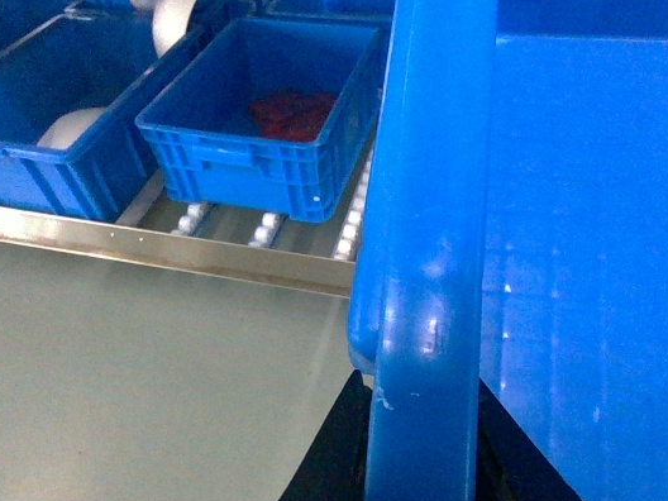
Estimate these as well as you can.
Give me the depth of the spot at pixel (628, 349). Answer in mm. 221 mm
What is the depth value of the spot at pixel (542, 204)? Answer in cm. 25.3 cm
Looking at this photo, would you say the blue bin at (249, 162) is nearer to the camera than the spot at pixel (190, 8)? Yes
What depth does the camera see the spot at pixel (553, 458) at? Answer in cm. 18.1 cm
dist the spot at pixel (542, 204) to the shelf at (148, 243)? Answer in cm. 79.8 cm
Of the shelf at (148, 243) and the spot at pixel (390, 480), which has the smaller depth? The spot at pixel (390, 480)
